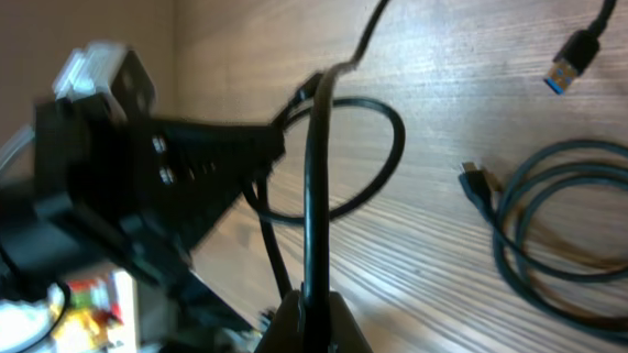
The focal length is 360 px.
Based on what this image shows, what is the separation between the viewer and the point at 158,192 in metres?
0.158

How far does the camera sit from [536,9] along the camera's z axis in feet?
0.859

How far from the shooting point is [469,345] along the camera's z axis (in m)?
0.323

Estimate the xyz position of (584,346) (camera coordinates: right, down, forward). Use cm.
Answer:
(19.6, 12.4, 25.5)

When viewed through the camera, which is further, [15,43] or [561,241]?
[15,43]

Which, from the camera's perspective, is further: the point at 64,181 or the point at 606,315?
the point at 606,315

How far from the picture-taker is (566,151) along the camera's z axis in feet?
0.832

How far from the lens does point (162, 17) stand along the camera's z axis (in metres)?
0.783

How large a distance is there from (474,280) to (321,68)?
293 mm

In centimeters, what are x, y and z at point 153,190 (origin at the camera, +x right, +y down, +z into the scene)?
(-7.1, 0.6, 15.8)

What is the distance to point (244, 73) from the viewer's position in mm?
586

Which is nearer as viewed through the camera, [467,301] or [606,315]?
[606,315]

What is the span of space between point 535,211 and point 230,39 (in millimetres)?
533

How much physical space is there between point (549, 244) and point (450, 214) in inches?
3.21

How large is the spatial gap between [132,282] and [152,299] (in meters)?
0.364

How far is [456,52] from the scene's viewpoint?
0.310 metres

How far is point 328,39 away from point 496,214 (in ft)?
0.910

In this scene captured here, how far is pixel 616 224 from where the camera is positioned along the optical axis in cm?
23.6

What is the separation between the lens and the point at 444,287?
13.30 inches

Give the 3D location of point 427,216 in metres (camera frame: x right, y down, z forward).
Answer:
(0.110, 0.039, 0.346)

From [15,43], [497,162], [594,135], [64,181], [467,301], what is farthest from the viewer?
[15,43]

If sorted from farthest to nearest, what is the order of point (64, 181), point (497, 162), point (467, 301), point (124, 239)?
point (467, 301) > point (497, 162) > point (124, 239) > point (64, 181)

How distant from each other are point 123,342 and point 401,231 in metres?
2.112
